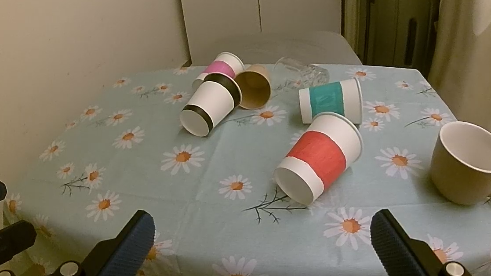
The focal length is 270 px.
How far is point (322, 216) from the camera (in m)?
0.28
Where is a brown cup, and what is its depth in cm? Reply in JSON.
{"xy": [462, 181], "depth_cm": 22.9}
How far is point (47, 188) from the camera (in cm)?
33.4
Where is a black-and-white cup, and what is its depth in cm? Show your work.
Location: (218, 94)
Endpoints: (185, 128), (233, 79)
Apparent span = √((233 - 185)² + (128 - 79)²) = 69 px
Physical span ≈ 10.9 cm
Depth = focal length × physical span / apparent span = 270 × 10.9 / 69 = 42.7 cm
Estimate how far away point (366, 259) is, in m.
0.23
